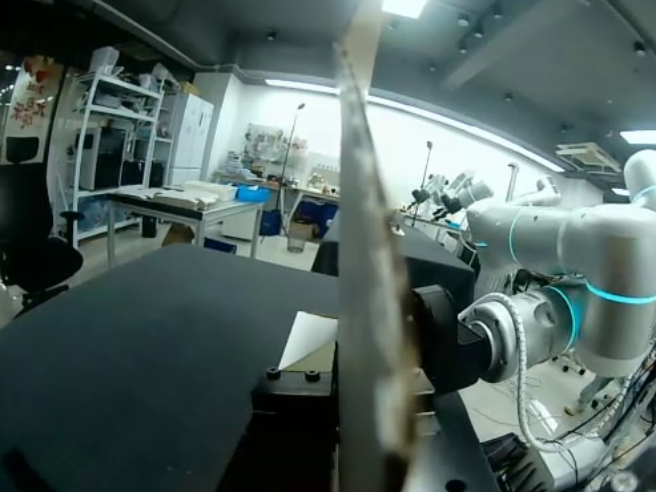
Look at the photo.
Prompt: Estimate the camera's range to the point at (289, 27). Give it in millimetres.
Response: Approximately 3222 mm

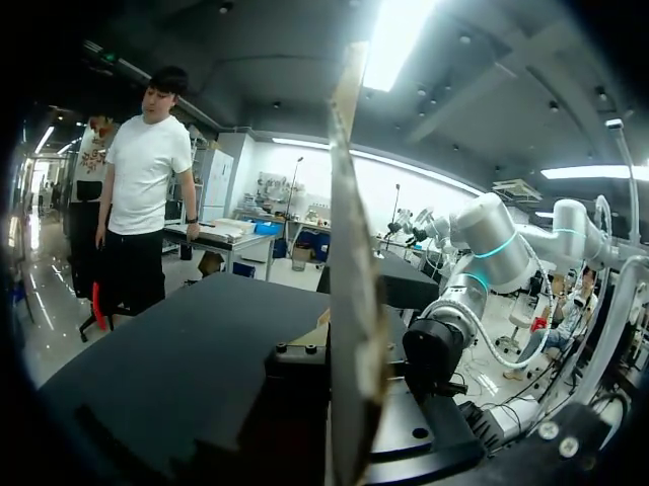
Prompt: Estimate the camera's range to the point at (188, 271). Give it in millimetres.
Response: Approximately 2301 mm

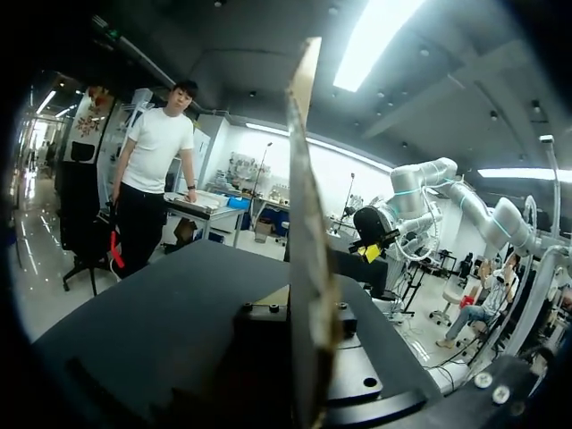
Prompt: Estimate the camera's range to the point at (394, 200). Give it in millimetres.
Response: Approximately 561 mm

